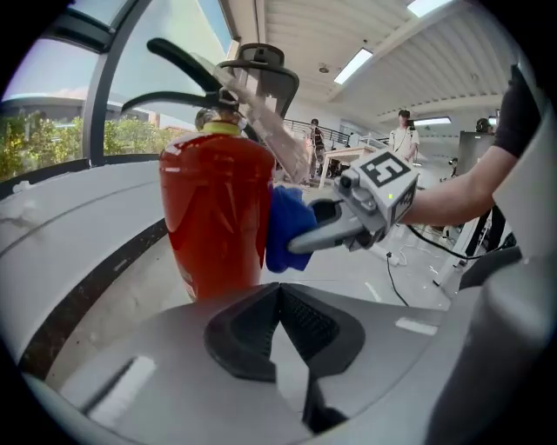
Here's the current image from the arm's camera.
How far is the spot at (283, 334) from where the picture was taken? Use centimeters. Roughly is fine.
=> 29 cm
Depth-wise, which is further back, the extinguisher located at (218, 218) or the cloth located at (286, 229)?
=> the cloth
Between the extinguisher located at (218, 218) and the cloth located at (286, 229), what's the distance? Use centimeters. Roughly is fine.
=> 8 cm
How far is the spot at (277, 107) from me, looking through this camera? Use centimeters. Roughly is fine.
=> 69 cm
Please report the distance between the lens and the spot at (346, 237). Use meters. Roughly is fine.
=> 0.16 m
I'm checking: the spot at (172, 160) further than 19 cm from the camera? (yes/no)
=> no
